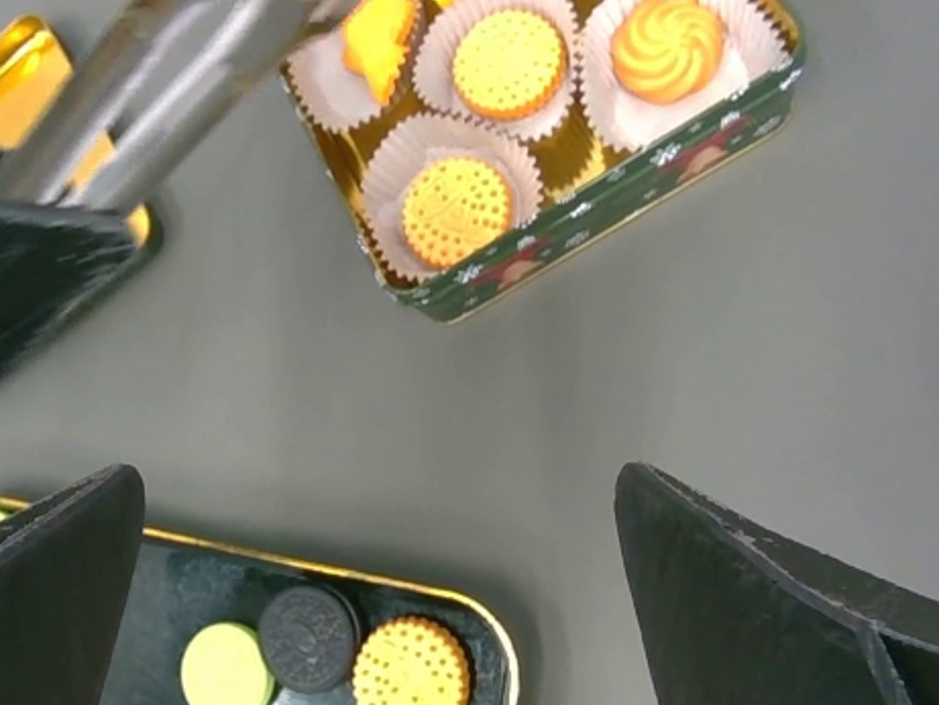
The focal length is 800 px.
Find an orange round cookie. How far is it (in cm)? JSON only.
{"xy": [508, 66], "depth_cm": 33.6}
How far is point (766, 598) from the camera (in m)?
0.090
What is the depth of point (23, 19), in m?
0.449
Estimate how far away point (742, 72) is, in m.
0.311
